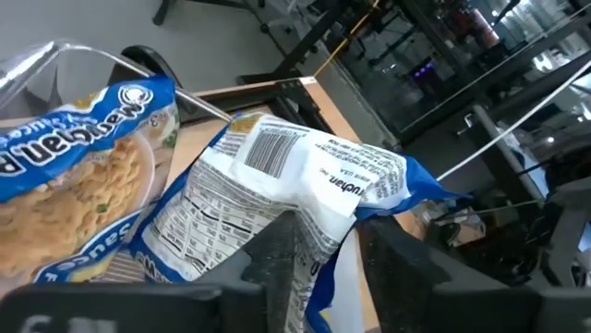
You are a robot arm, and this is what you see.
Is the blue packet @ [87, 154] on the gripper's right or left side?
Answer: Left
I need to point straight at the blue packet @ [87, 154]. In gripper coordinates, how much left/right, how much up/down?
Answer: 9.6 centimetres left, 2.0 centimetres up
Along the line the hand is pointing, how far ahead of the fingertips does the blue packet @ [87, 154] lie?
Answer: 1.9 centimetres
